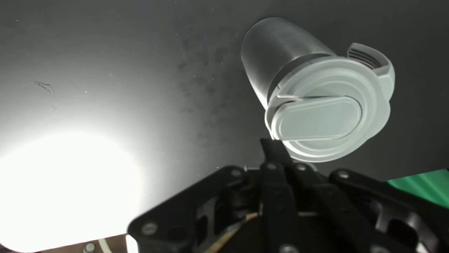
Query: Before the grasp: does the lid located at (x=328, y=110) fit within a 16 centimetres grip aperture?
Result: Yes.
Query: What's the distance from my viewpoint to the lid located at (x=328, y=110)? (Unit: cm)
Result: 18.5 centimetres.
